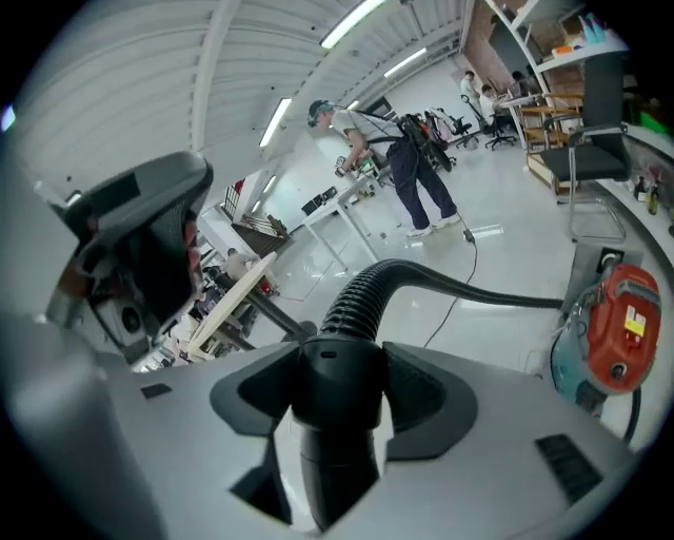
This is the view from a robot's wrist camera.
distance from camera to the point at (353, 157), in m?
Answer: 1.19 m
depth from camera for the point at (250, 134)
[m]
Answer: 2.58 m
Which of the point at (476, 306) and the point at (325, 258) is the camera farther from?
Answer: The point at (325, 258)
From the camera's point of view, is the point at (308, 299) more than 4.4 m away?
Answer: Nope
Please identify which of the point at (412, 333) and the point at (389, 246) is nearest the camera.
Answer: The point at (412, 333)
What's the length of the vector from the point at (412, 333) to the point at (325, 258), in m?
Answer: 2.04 m
